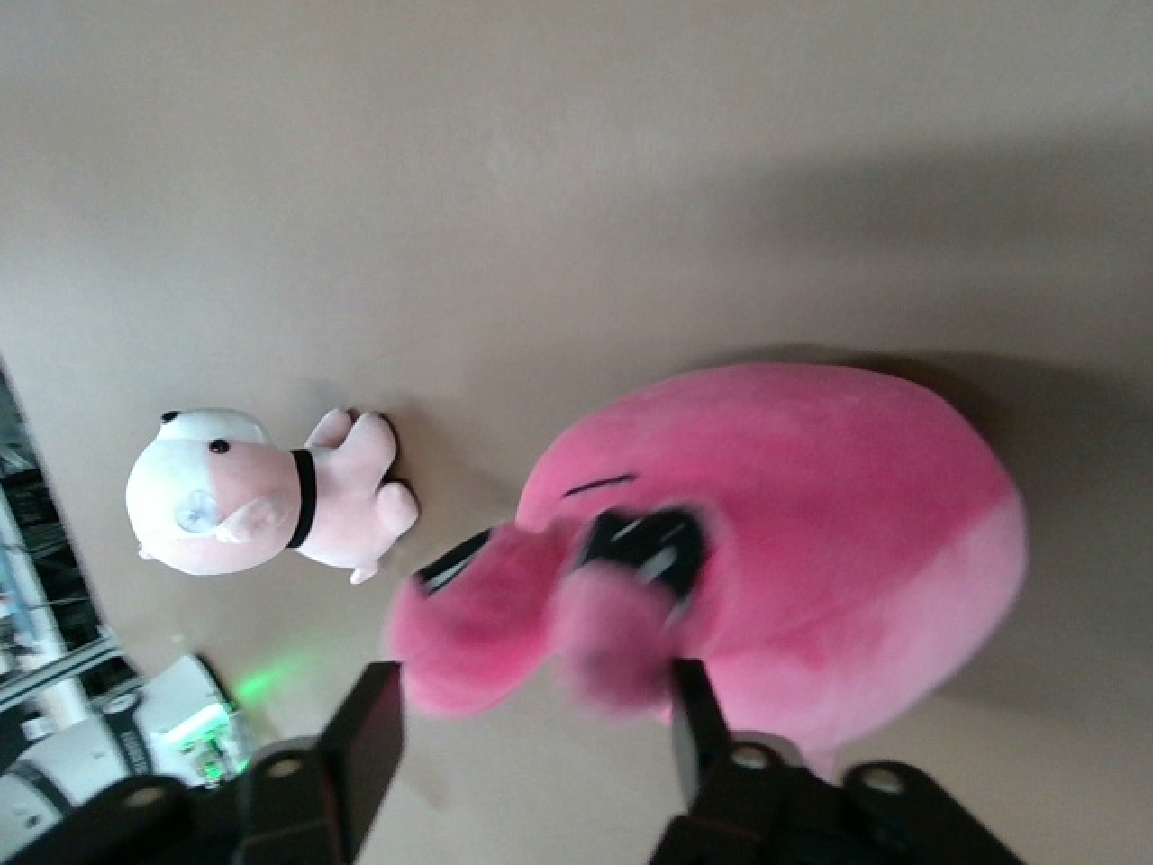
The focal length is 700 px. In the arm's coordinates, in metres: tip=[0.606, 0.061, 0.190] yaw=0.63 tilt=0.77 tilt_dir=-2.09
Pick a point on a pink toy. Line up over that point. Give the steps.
Pink toy: pixel (806, 530)
Where the gripper would land: (854, 435)
Error right in the image ≈ 0.031 m (as if seen from straight overhead; perspective puts the point's pixel left of the landing spot)
Error up in the image ≈ 0.020 m (as if seen from straight overhead; perspective puts the point's pixel below the landing spot)
Image right, in the arm's axes = (cos(yaw), sin(yaw)) = (cos(0.63), sin(0.63)) = (0.808, 0.589)
Image up, in the arm's axes = (-sin(yaw), cos(yaw)) = (-0.589, 0.808)
Move = error right * image right + error up * image up = 0.031 * (0.808, 0.589) + 0.020 * (-0.589, 0.808) = (0.013, 0.034) m
New position = tip + move = (0.606, 0.061) + (0.013, 0.034) = (0.619, 0.095) m
Length of the move = sqrt(0.013^2 + 0.034^2) = 0.036 m
Lined up before the move (within 0.02 m)? 0.036 >= 0.02, so no
